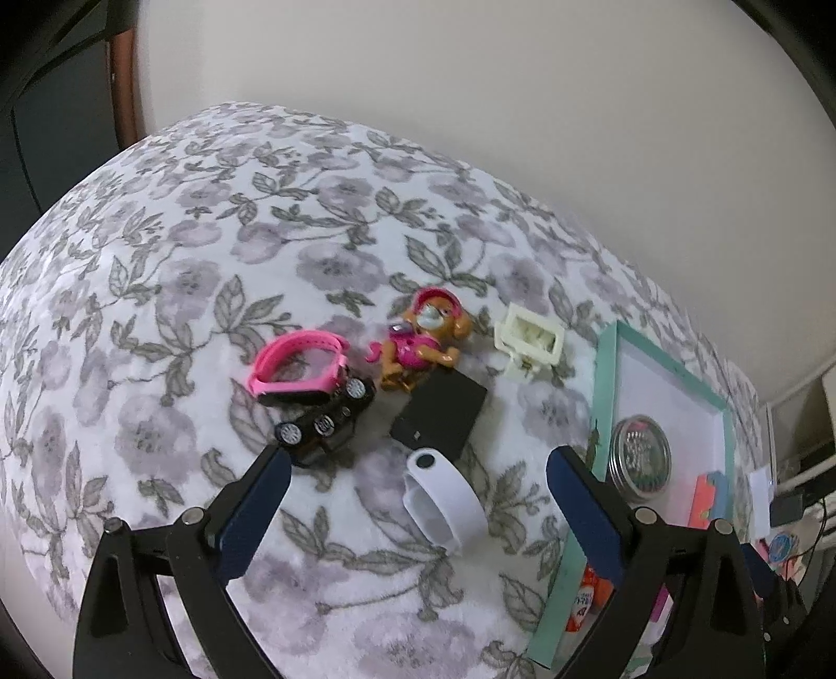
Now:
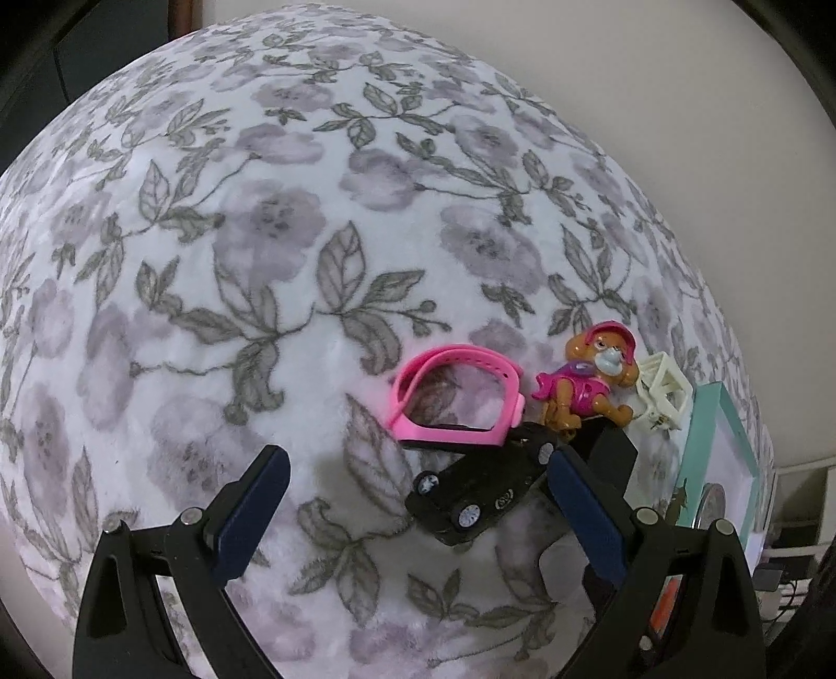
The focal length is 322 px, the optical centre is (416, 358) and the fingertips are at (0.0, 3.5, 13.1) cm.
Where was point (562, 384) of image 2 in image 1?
[385, 344]
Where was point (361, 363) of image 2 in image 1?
[240, 359]
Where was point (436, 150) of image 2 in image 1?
[299, 211]
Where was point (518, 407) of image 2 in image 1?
[340, 364]
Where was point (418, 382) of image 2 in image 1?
[269, 360]
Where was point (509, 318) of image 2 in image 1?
[349, 312]
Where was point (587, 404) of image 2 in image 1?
[412, 355]
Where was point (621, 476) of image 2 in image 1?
[467, 412]
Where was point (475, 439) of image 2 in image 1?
[302, 387]
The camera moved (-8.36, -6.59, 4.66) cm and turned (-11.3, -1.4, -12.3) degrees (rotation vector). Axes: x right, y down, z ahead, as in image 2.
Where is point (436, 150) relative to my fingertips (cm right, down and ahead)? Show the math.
Match in image 1: (299, 211)
Lens distortion: too large to triangulate
Depth ≈ 20.0 cm
Right of the camera ≈ 1.4 cm
Down from the camera ≈ -15.4 cm
From the fingertips = (right, down, depth) - fingertips = (1.4, -15.4, 20.0) - (0.0, 3.5, 13.1) = (1.4, -18.9, 6.9) cm
Would the fingertips close on that exact spot? no
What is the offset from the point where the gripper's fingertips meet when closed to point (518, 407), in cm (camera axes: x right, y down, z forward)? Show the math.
Match in image 1: (340, 364)
Lens distortion: small
Without the rotation = (340, 364) rotated by (11.3, 1.4, 12.3) degrees = (354, 285)
Disparity in x = 354 - 518 = -164 px
Pixels from centre = 354 - 416 = -62 px
Depth = (focal length × move right - pixels from centre × move ahead) / disparity = (322 × (-8.36) - (-62) × 4.66) / (-164) = (-2691.92 - (-288.92)) / (-164) = -2403 / (-164) = 14.7 cm
Right of the camera ≈ 4.9 cm
Down from the camera ≈ 2.3 cm
From the fingertips = (right, down, depth) - fingertips = (4.9, 2.3, 14.7) - (0.0, 3.5, 13.1) = (4.9, -1.2, 1.6) cm
Would the fingertips close on that exact spot? no
